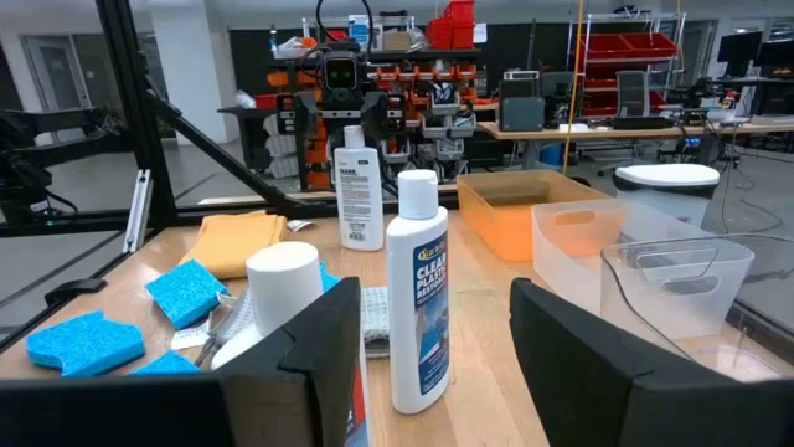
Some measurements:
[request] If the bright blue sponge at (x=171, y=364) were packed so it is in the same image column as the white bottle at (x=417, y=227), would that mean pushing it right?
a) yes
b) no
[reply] a
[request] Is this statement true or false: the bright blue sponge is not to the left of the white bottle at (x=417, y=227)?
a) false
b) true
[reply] a
